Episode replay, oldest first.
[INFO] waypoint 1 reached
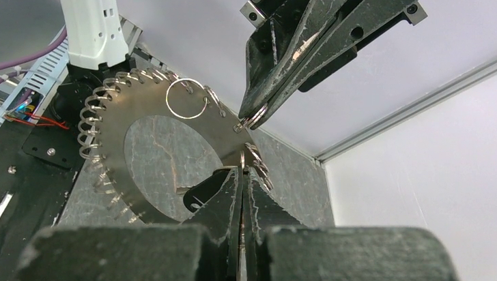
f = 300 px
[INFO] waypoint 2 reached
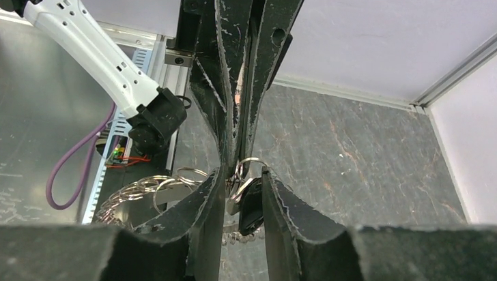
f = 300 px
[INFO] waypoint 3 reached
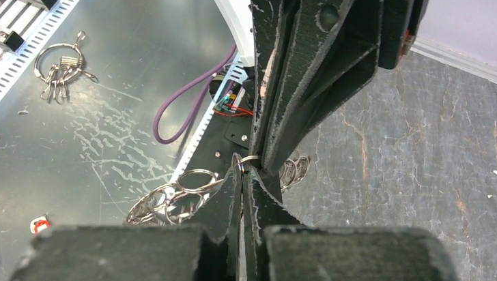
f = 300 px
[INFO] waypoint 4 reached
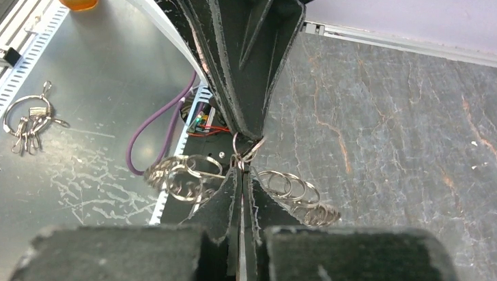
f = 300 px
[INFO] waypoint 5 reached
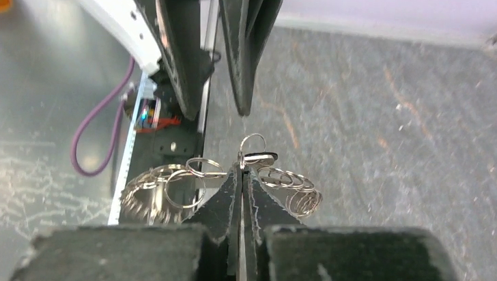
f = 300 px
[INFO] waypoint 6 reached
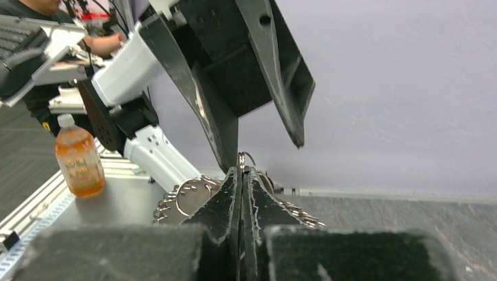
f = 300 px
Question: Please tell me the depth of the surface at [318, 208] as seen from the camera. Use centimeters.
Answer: 67.6 centimeters

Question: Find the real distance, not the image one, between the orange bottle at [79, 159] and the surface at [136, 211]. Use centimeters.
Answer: 17.7 centimeters

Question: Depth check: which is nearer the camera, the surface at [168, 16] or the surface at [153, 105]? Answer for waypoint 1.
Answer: the surface at [153, 105]

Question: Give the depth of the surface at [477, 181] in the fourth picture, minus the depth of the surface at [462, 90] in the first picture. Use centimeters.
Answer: -31.0 centimeters

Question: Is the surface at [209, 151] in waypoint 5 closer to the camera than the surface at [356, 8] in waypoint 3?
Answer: no

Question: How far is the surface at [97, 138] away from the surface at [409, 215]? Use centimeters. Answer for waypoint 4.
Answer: 54.2 centimeters

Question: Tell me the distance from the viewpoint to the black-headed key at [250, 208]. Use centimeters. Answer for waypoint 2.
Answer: 15.8 centimeters

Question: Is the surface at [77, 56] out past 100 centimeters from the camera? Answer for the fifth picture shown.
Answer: no

